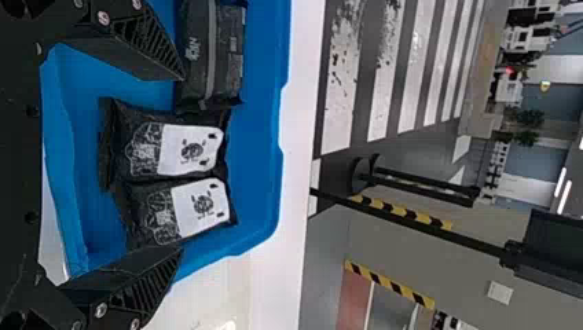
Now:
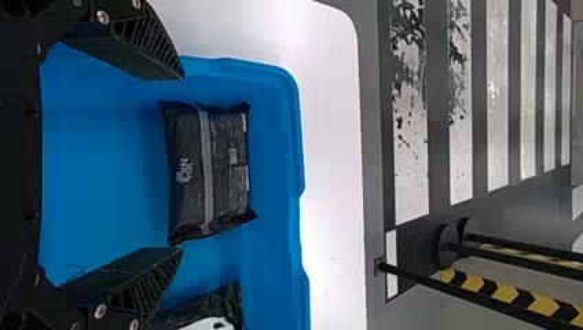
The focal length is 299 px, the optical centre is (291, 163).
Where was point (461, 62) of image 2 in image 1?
[395, 9]
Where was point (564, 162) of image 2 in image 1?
[456, 115]
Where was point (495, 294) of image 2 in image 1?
[393, 211]
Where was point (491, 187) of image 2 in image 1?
[400, 130]
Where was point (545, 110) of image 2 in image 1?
[451, 67]
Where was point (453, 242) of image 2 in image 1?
[364, 173]
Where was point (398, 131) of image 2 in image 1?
[333, 67]
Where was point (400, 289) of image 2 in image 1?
[319, 208]
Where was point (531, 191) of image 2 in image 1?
[428, 137]
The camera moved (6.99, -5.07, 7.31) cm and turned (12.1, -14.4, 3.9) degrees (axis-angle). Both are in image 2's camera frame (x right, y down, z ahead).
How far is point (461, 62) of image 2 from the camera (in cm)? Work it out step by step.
In image 1: (395, 9)
Lens distortion: small
Without the rotation = (395, 9) rotated by (-12.1, 14.4, -3.9) degrees = (466, 60)
Shift in x = 466 - 461 = 5 px, too small to triangulate
Depth by eye ≈ 232.4 cm
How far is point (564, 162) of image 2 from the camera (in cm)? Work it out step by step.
In image 1: (456, 115)
Lens distortion: small
Without the rotation = (456, 115) rotated by (-12.1, 14.4, -3.9) degrees = (566, 160)
Shift in x = 566 - 564 = 2 px, too small to triangulate
Depth by eye ≈ 451.5 cm
